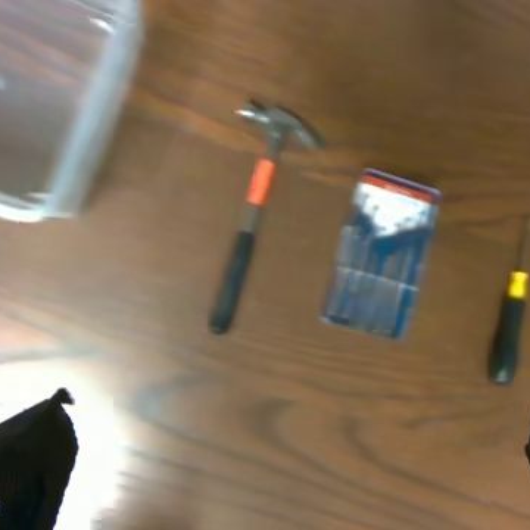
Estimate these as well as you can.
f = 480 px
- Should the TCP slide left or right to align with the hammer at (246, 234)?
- Left
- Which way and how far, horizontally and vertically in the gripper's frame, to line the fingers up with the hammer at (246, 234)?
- 0.043 m left, 0.067 m down
